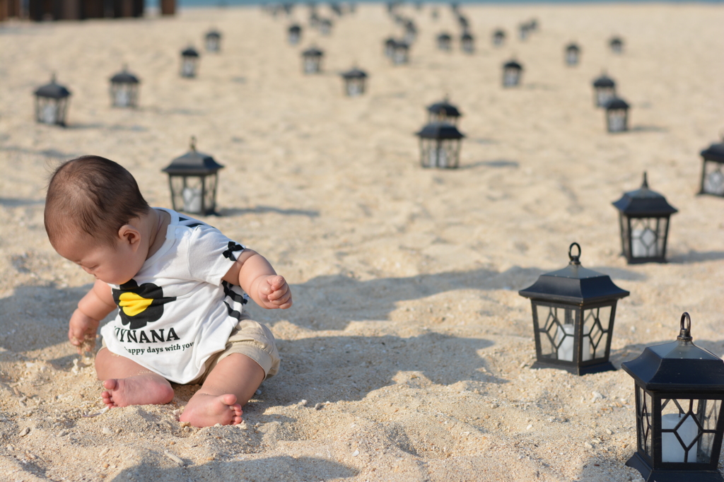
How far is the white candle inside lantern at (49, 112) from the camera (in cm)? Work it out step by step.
Opposite edges: (49, 100), (49, 123)
Actual span ≈ 24.7 cm
Apparent span = 123 − 100 = 23 px
Focal length ≈ 650 px
Distance = focal length × actual span / apparent span = 650 × 24.7 / 23 = 698.0 cm
